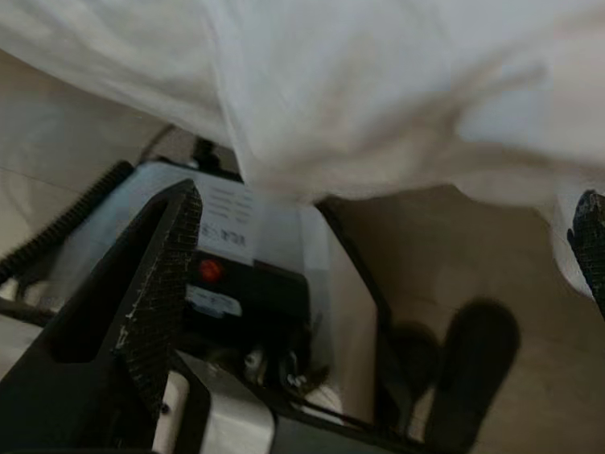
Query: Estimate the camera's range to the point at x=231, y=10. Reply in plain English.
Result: About 11.2 in from the camera.
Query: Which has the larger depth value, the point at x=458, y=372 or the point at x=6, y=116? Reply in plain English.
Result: Looks like the point at x=6, y=116.
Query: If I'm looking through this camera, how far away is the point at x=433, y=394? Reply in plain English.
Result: 34.3 in, roughly.
